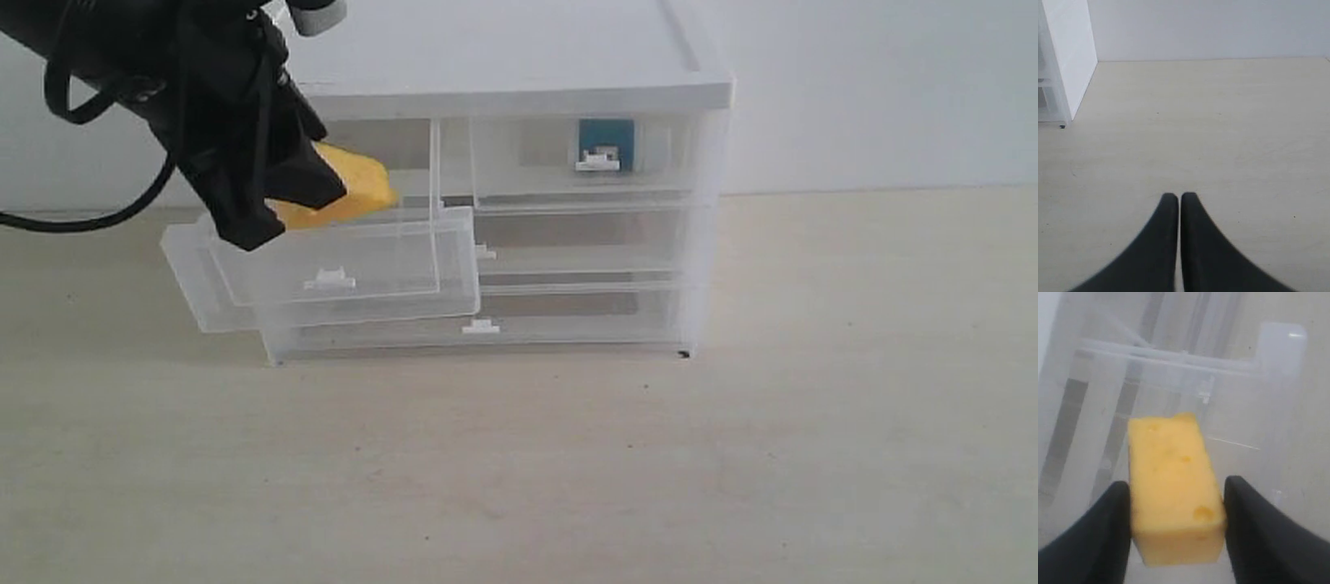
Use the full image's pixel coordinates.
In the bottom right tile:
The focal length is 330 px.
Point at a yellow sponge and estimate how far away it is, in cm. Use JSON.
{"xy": [1172, 486], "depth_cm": 12.4}
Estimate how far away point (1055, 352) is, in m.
0.163
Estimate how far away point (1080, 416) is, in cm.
21.2
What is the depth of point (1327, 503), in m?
0.312
